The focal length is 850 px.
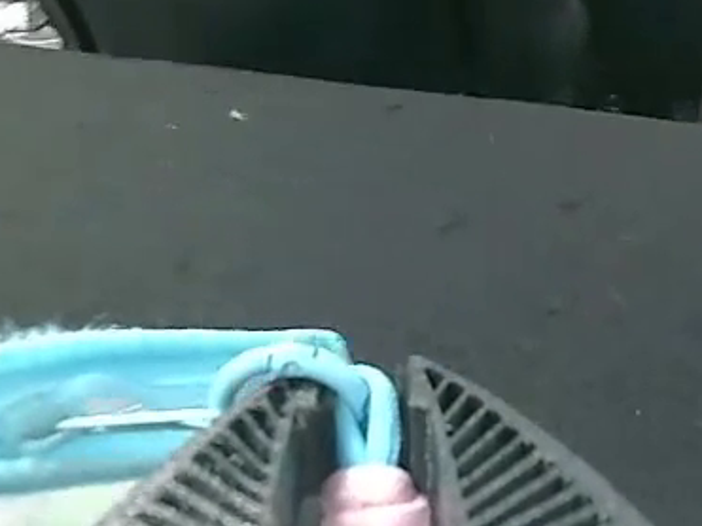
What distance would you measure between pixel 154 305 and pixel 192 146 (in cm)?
11.2

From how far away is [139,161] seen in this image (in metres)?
0.439

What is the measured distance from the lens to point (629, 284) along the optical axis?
0.340 metres

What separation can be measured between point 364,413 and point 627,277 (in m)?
0.241

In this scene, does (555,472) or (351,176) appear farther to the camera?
(351,176)

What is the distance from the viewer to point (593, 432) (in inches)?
11.43

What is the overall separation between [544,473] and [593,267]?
0.262 meters

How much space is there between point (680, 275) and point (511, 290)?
71 millimetres

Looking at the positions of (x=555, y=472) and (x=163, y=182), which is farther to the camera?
(x=163, y=182)

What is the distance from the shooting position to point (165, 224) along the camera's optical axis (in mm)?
401

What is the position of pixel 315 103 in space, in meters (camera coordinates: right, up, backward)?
(-0.019, 0.086, -0.461)

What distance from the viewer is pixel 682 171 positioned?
0.388m

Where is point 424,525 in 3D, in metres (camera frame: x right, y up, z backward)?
(0.010, -0.037, -0.121)

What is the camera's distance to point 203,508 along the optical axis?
0.328 feet

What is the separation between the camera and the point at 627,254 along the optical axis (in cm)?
35.2

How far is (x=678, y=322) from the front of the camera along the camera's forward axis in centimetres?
32.2

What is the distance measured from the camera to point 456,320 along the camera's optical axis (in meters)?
0.336

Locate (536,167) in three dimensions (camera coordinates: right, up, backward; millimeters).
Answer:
(89, 46, -401)

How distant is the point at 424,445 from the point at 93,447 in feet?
0.260

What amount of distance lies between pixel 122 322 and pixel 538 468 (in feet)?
0.922
